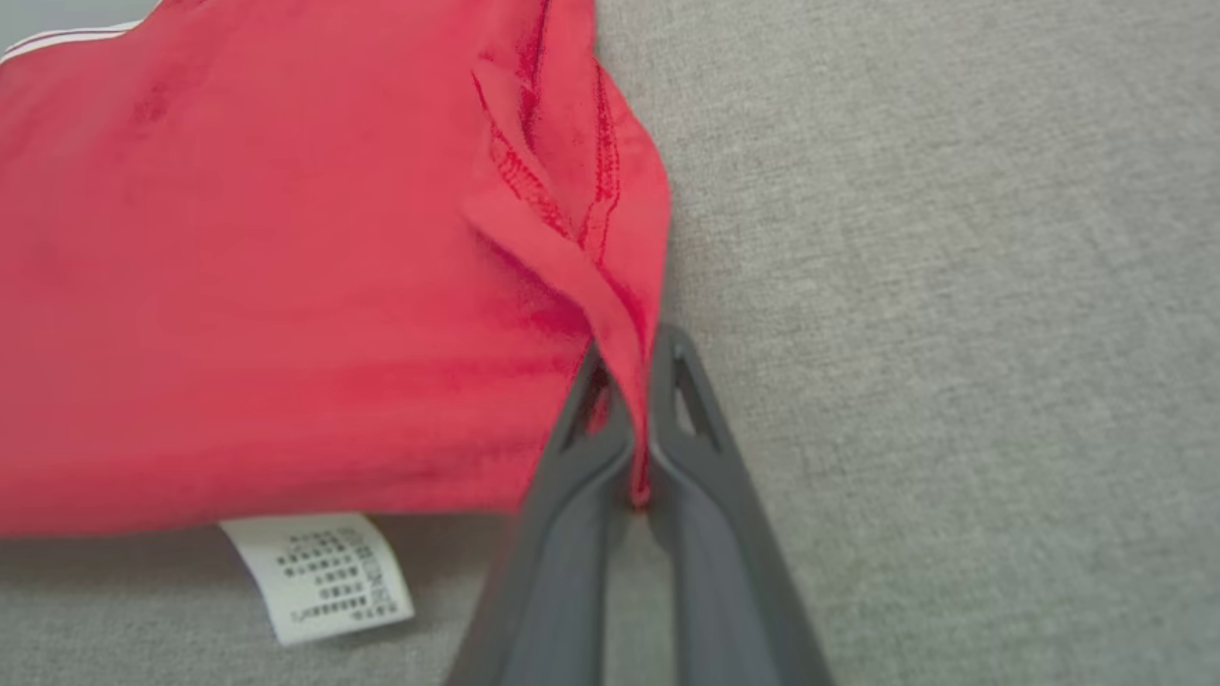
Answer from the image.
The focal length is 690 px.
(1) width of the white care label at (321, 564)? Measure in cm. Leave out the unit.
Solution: 2.6
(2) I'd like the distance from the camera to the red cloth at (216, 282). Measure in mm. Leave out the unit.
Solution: 182
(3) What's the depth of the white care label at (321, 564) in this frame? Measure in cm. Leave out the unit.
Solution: 12.7
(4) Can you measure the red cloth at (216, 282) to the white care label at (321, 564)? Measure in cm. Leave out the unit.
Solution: 9.7
